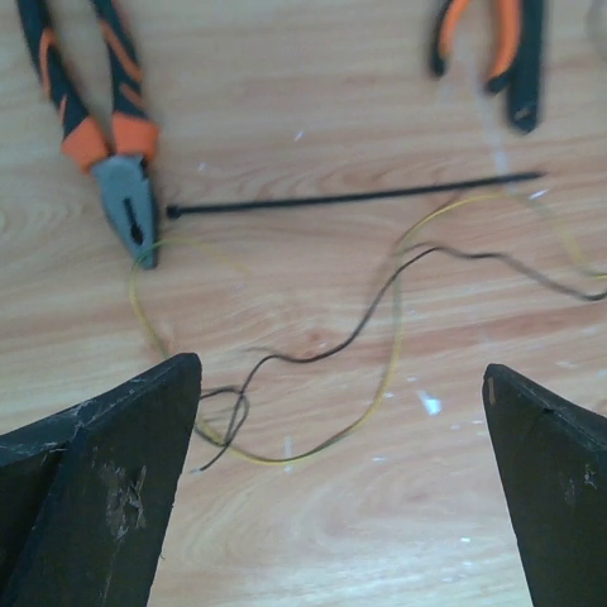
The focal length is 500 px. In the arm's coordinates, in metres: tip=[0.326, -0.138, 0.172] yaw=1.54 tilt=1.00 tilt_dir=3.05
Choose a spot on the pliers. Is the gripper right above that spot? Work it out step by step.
Pliers: pixel (127, 195)
Spot straight below the gripper: (320, 370)
Error right in the image ≈ -0.116 m
Error up in the image ≈ 0.098 m
Image right, in the arm's axes = (cos(yaw), sin(yaw)) = (cos(1.54), sin(1.54)) = (0.031, 1.000)
Image up, in the arm's axes = (-sin(yaw), cos(yaw)) = (-1.000, 0.031)
Move = error right · image right + error up · image up = -0.116 · (0.031, 1.000) + 0.098 · (-1.000, 0.031) = (-0.102, -0.113) m
New position = tip + move = (0.326, -0.138) + (-0.102, -0.113) = (0.224, -0.251) m
Length of the move = √((-0.102)² + (-0.113)²) = 0.152 m
Lined up (within 0.02 m)? 0.152 ≥ 0.02, so no
